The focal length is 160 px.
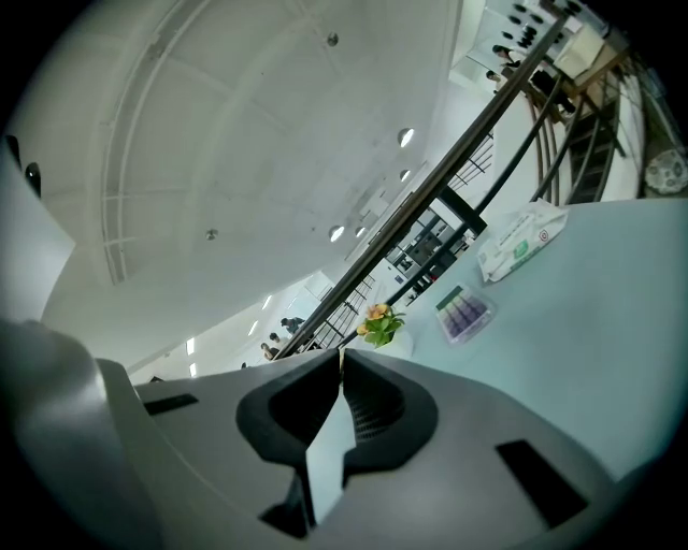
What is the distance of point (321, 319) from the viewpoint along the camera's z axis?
33.16 inches

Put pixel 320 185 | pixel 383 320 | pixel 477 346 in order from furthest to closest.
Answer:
pixel 320 185, pixel 383 320, pixel 477 346

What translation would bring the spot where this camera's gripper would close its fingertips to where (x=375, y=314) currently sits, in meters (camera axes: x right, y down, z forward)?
(0.075, 0.042, 0.246)

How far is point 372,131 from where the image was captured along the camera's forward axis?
3.451 m

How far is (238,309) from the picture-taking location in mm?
3191

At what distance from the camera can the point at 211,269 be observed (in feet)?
7.987

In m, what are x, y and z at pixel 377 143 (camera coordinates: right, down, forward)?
(0.942, -3.697, 3.911)

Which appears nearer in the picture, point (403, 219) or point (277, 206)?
point (403, 219)

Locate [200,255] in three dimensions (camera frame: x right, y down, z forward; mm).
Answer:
(-2404, -275, 2166)

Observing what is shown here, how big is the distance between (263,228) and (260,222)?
0.568 ft

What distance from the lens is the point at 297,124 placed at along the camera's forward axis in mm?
2229

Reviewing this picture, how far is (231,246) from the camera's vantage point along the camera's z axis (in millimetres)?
2722

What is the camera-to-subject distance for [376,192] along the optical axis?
5905mm

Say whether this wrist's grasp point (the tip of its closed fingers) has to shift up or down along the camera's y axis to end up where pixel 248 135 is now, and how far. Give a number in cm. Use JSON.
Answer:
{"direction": "up", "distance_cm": 212.6}

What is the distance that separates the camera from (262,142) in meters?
2.070

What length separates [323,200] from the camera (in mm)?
4370

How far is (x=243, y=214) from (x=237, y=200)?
1.037 ft

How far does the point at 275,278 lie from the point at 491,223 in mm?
4574

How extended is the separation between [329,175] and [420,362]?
177.29 inches

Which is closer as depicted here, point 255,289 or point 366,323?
point 366,323

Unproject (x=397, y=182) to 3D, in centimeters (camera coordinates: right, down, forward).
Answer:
(202.3, -348.6, 568.3)

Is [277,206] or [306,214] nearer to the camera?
[277,206]

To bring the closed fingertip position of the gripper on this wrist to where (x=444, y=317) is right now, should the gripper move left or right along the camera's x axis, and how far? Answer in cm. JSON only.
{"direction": "right", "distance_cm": 21.0}

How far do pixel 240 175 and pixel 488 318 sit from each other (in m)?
3.237

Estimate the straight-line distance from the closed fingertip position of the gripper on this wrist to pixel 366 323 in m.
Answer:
0.265

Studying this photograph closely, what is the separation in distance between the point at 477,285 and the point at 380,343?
0.256 metres

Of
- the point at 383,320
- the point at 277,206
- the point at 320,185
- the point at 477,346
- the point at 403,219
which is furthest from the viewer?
the point at 320,185
